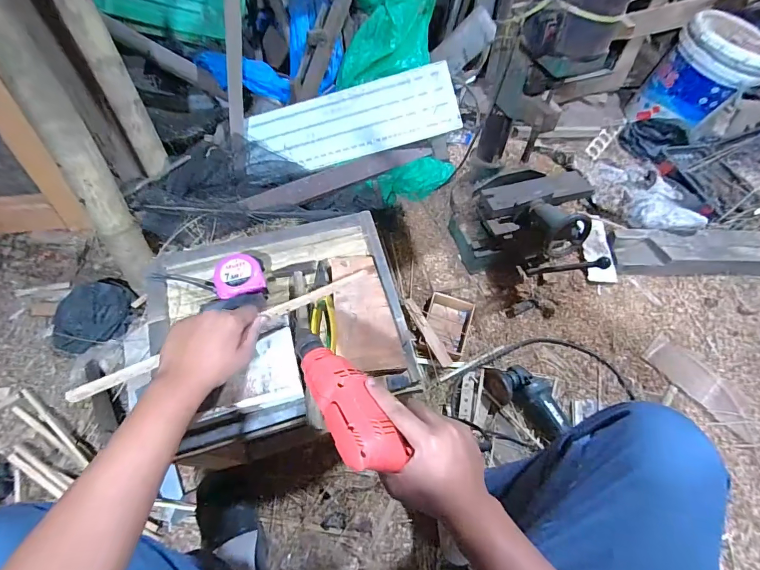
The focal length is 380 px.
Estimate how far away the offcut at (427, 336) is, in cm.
97.5
